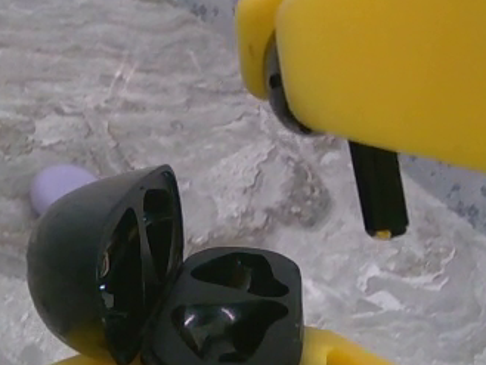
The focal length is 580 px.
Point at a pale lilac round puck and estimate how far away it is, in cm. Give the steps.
Location: (56, 181)
Endpoints: (31, 199), (81, 167)
Span in the image = √((81 - 31)² + (199 - 167)²) = 59 px
True span ≈ 4.1 cm
Distance = focal length × true span / span in the image = 580 × 4.1 / 59 = 40.3 cm
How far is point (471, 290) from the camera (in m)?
0.526
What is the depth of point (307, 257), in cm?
46.3
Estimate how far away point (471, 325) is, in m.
0.483
